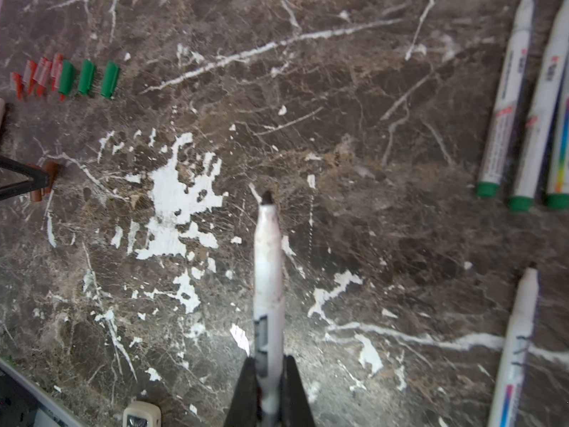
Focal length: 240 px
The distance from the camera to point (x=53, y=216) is 30.6 cm.
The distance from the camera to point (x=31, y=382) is 29.0 cm.
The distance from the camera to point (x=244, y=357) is 21.1 cm.
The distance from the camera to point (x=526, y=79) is 17.2 cm.
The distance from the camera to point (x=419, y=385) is 17.4 cm.
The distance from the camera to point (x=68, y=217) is 29.6 cm.
